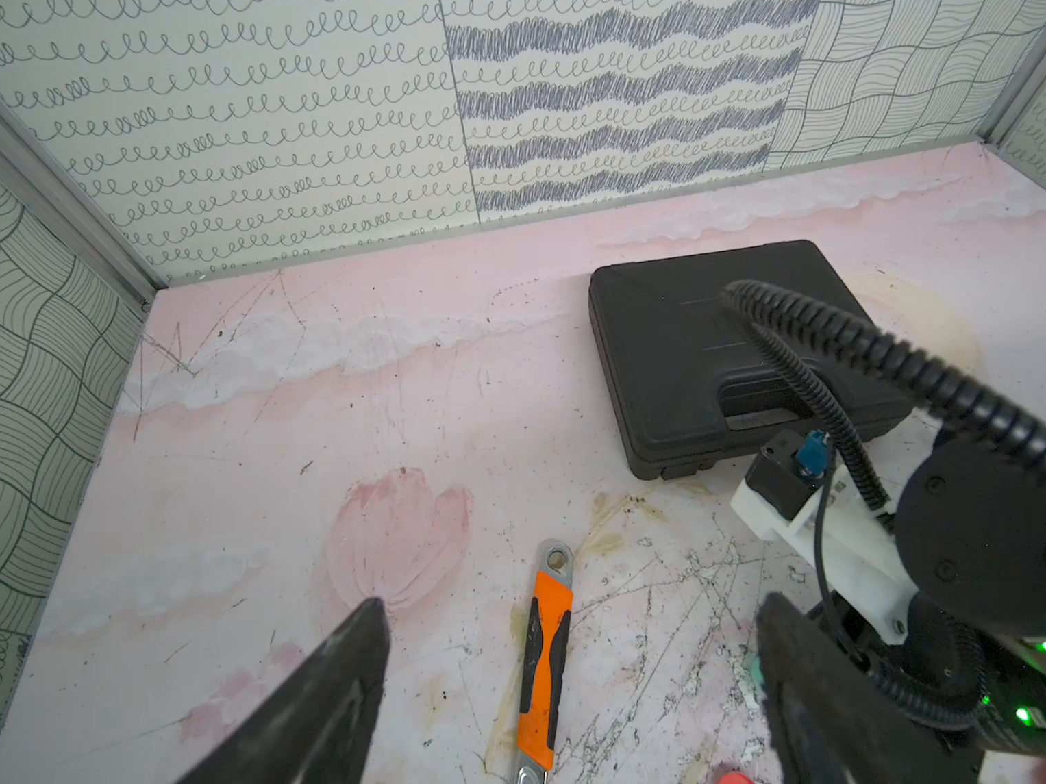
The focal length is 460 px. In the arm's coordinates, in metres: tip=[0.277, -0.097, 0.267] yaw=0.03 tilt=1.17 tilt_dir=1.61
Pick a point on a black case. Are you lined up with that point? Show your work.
Black case: at (689, 374)
Where the gripper would land, going straight down: (579, 728)
Error right in the picture ≈ 0.088 m
Error up in the picture ≈ 0.204 m
Picture right, in the arm's axes = (cos(yaw), sin(yaw)) = (cos(0.03), sin(0.03)) = (1.000, 0.030)
Picture up, in the arm's axes = (-sin(yaw), cos(yaw)) = (-0.030, 1.000)
Move = error right × picture right + error up × picture up = 0.088 × (1.000, 0.030) + 0.204 × (-0.030, 1.000) = (0.082, 0.207) m
Goal = tip + move = (0.277, -0.097) + (0.082, 0.207) = (0.359, 0.110) m
Distance to move = √(0.082² + 0.207²) = 0.223 m
Lined up (within 0.02 m)? 0.223 ≥ 0.02, so no
